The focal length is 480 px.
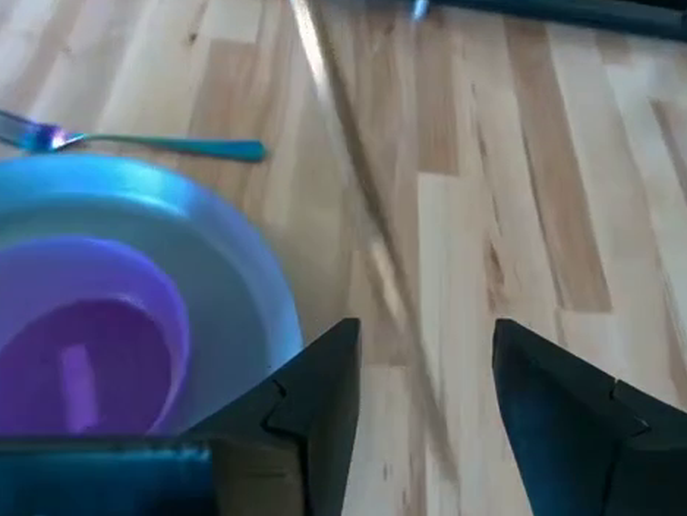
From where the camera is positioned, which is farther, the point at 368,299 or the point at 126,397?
the point at 368,299

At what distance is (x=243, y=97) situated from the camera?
1.230ft

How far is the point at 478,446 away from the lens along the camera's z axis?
261 millimetres

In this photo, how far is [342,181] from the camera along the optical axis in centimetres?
34.4

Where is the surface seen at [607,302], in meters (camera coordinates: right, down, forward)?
(0.184, 0.031, 0.312)

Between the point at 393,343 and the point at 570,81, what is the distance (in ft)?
1.025

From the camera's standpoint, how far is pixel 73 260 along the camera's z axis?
10.00 inches

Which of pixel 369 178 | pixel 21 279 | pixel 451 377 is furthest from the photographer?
pixel 369 178

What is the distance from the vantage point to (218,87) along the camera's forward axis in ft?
1.238

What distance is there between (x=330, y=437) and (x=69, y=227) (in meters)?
0.290

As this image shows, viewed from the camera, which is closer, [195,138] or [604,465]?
[604,465]

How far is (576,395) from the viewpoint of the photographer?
0.219 ft

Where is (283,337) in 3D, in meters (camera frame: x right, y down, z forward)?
(-0.033, 0.045, 0.275)

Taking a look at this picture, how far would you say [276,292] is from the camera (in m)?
0.284

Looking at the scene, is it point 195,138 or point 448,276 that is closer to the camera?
point 448,276

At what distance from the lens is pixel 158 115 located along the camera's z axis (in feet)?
1.178

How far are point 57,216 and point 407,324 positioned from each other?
0.734 feet

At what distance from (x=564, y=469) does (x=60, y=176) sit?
1.048 ft

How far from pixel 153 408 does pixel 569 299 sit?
26.4 cm

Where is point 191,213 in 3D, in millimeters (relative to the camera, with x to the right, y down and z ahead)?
(-94, -28, 308)

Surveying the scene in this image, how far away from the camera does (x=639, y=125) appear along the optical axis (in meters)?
0.402

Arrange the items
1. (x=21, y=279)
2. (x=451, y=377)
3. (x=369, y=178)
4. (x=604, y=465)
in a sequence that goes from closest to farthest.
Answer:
1. (x=604, y=465)
2. (x=21, y=279)
3. (x=451, y=377)
4. (x=369, y=178)
